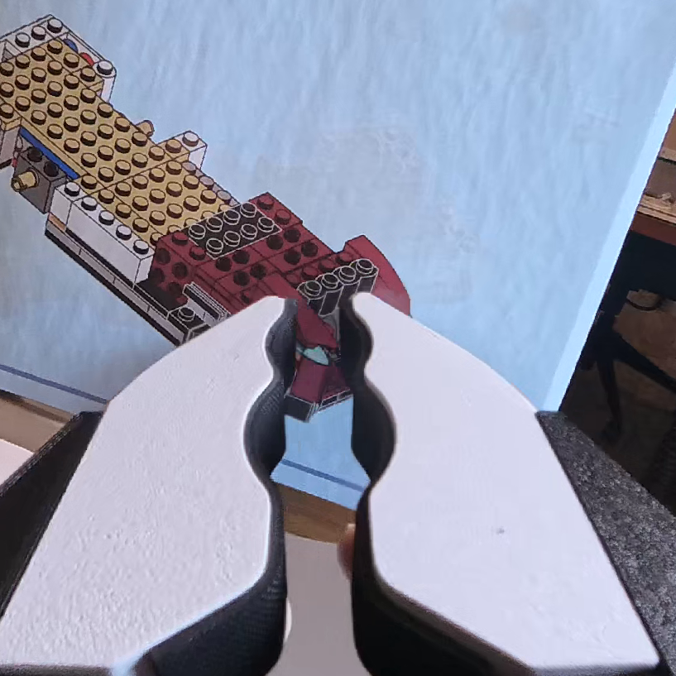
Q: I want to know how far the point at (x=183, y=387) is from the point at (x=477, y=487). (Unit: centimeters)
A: 4.5
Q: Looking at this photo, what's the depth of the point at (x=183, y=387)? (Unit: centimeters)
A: 10.0
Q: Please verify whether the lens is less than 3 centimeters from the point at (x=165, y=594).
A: no
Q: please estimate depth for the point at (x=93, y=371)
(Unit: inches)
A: 6.2
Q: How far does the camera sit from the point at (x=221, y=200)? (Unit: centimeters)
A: 15.0
